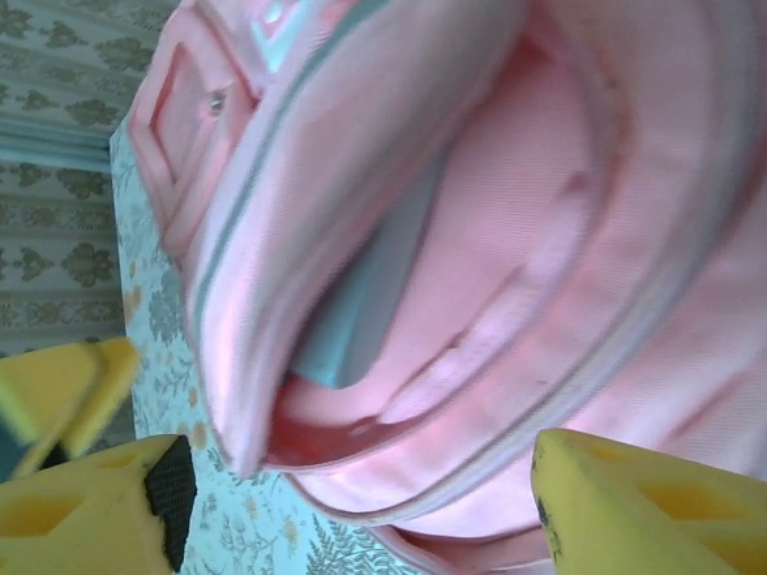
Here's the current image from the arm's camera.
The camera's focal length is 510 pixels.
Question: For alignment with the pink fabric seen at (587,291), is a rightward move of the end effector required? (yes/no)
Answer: yes

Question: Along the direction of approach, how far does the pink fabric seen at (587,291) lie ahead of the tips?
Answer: Measured along the approach axis, the fingertips are short of the pink fabric seen at (587,291) by 0.055 m.

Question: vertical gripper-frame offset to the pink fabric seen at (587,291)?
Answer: In the gripper's own frame, the pink fabric seen at (587,291)'s up/down displacement from the approach line is 0.004 m up.

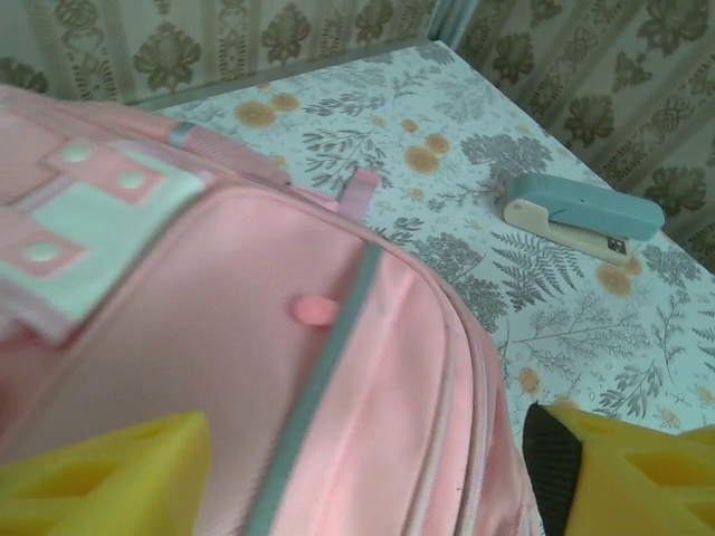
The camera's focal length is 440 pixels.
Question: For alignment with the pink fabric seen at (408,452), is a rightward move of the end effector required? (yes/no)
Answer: yes

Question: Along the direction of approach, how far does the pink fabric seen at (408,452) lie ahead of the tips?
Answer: Measured along the approach axis, the fingertips are short of the pink fabric seen at (408,452) by 0.057 m.

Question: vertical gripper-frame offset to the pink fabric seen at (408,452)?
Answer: In the gripper's own frame, the pink fabric seen at (408,452)'s up/down displacement from the approach line is 0.073 m down.

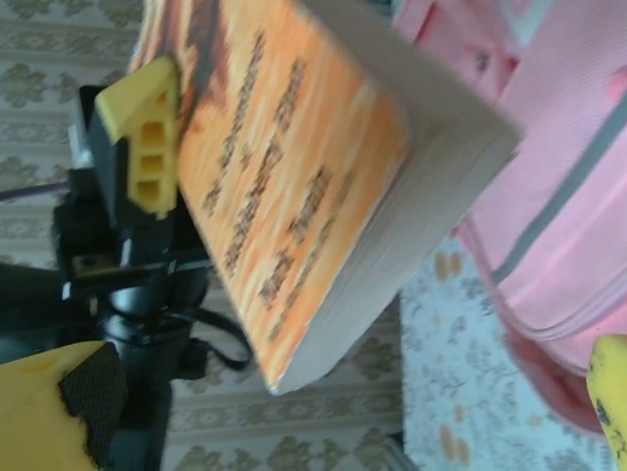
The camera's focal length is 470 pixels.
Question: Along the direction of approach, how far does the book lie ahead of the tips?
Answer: Measured along the approach axis, the fingertips are short of the book by 0.032 m.

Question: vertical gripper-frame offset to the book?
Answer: In the gripper's own frame, the book's up/down displacement from the approach line is 0.031 m up.

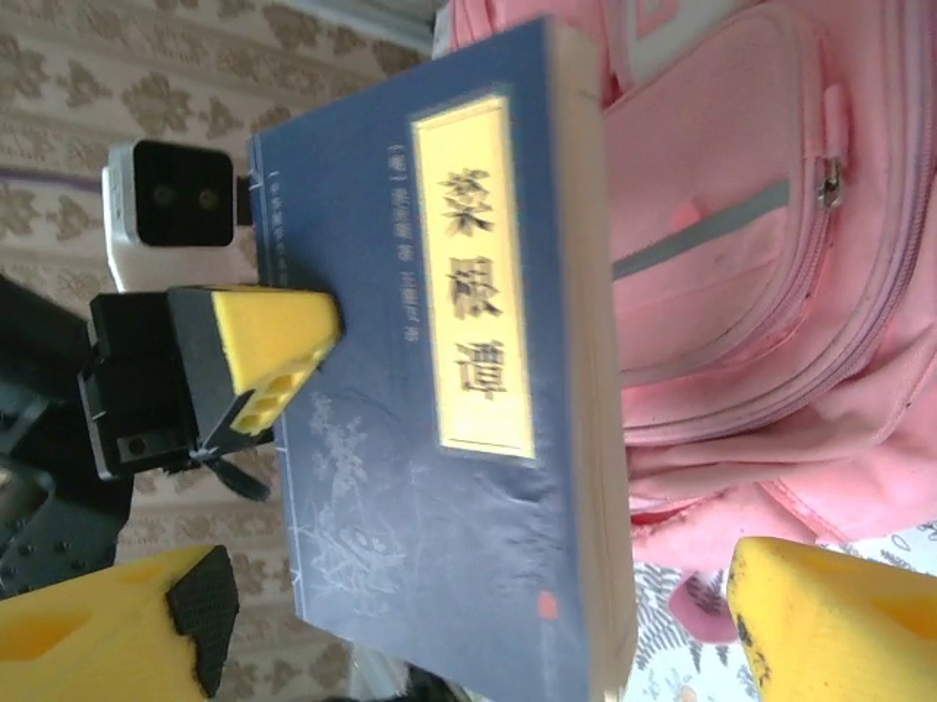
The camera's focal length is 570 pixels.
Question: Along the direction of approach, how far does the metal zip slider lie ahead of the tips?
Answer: Measured along the approach axis, the fingertips are short of the metal zip slider by 0.126 m.

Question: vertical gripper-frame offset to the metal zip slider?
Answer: In the gripper's own frame, the metal zip slider's up/down displacement from the approach line is 0.040 m up.

